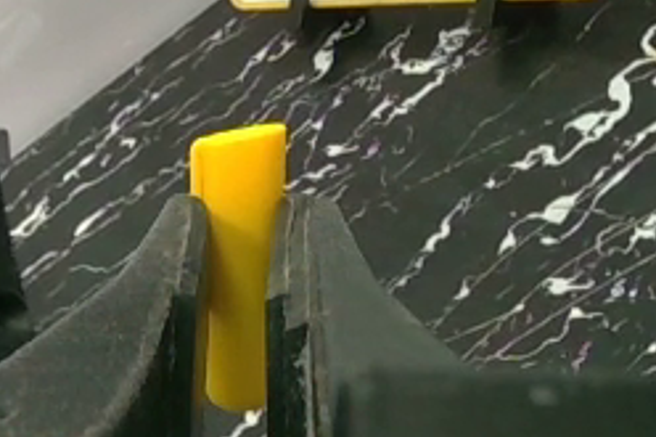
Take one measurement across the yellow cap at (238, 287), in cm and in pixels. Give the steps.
Real span ≈ 3.8 cm
Opposite edges: (238, 131), (238, 411)
Apparent span = 411 - 131 = 280 px
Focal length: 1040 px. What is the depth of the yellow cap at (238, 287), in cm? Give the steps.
Depth = focal length × real span / apparent span = 1040 × 3.8 / 280 = 14.1 cm
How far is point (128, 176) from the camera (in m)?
0.701
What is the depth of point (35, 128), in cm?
82.2
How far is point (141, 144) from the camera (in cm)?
72.6
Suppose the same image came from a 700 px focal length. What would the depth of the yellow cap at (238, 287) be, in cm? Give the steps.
Depth = focal length × real span / apparent span = 700 × 3.8 / 280 = 9.5 cm
